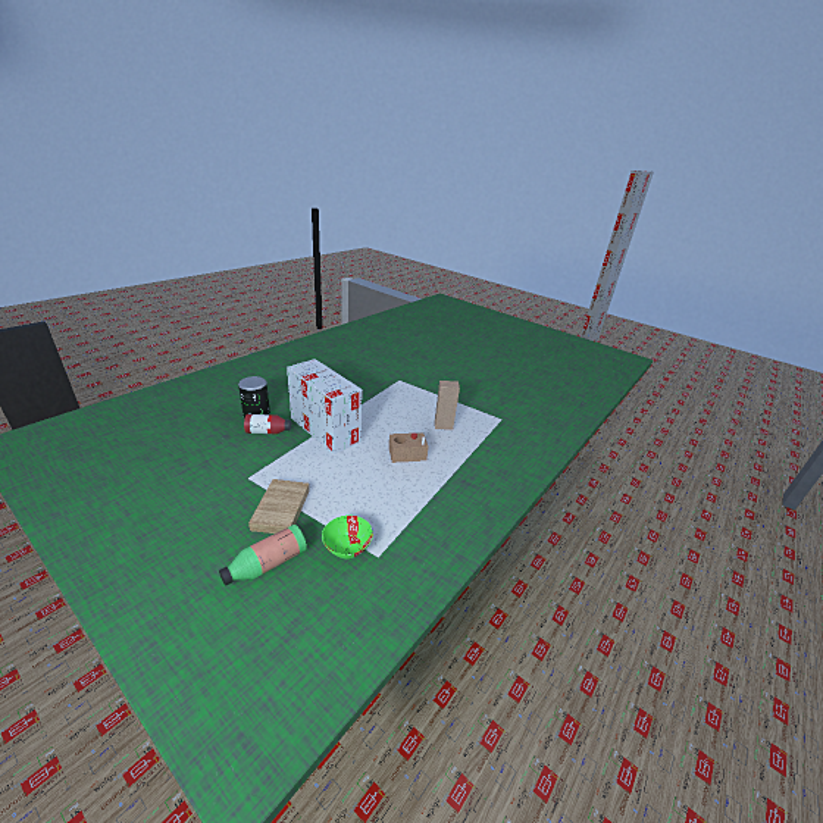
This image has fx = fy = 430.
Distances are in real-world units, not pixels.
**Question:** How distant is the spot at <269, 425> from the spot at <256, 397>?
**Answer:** 9.5cm

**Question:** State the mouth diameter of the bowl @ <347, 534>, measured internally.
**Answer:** 9.8cm

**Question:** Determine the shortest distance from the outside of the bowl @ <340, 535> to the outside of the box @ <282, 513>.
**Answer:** 7.4cm

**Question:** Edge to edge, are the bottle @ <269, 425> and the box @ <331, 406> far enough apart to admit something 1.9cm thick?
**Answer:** yes

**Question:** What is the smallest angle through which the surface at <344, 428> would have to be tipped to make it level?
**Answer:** 90°

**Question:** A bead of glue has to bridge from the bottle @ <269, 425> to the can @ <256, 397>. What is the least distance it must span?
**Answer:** 1.8cm

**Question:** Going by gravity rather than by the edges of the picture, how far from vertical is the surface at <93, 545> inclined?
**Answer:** 90°

